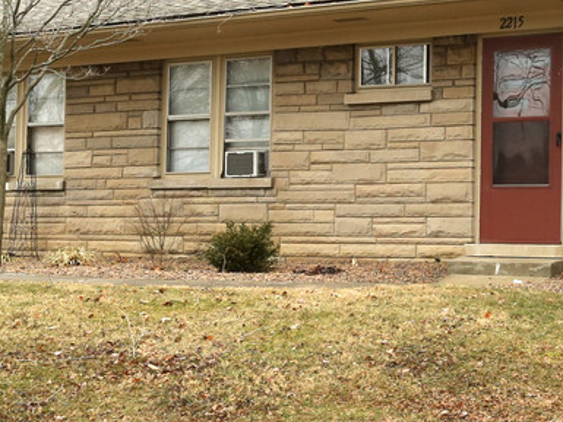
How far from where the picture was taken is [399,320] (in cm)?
838

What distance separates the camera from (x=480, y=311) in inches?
336

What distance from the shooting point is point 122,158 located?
1480 centimetres

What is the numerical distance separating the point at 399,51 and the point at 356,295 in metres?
4.19

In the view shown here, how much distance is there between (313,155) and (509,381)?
256 inches

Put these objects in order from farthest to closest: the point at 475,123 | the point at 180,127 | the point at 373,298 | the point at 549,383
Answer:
1. the point at 180,127
2. the point at 475,123
3. the point at 373,298
4. the point at 549,383

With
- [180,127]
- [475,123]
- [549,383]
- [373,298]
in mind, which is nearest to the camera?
[549,383]

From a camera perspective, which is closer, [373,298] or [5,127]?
[373,298]

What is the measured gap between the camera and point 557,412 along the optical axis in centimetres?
669

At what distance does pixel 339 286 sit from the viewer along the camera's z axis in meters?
10.4

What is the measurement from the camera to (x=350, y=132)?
13037 mm

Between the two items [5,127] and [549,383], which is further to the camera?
[5,127]

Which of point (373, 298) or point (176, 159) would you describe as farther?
point (176, 159)

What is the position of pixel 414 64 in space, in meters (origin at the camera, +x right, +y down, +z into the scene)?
(1.42, -1.56, 12.72)

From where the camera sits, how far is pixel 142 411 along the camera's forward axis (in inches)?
281

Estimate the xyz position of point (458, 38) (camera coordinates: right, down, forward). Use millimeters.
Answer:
(1832, -1794, 12308)

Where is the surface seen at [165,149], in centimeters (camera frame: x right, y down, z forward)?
(-136, -74, 1455)

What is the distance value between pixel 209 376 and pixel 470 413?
1.69m

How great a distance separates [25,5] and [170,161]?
403 centimetres

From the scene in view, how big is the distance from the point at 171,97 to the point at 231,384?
7.65 m

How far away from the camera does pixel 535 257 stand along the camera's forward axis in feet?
38.1

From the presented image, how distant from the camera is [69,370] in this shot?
782 cm

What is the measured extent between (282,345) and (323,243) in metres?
5.28
